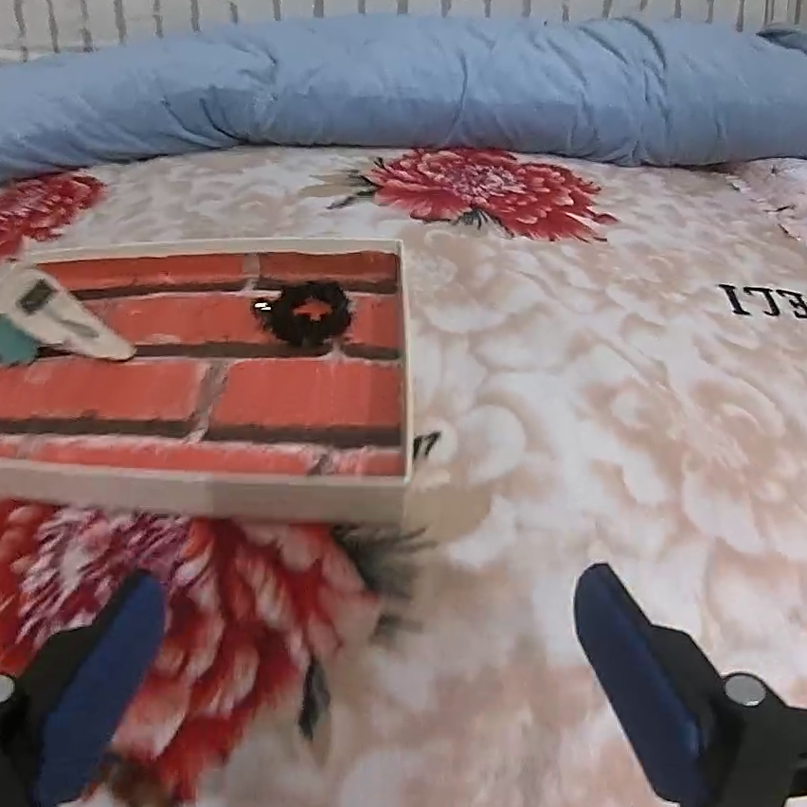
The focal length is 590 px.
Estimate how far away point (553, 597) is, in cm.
24.9
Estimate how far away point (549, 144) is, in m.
0.673
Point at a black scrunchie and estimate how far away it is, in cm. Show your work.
Location: (309, 313)
Endpoints: (271, 333), (346, 294)
Span in pixels = √((346 - 271)² + (333 - 294)²) = 85 px
Physical span ≈ 6.0 cm
Depth = focal length · physical span / span in pixels = 590 · 6.0 / 85 = 41.6 cm
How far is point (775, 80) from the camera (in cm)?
56.2
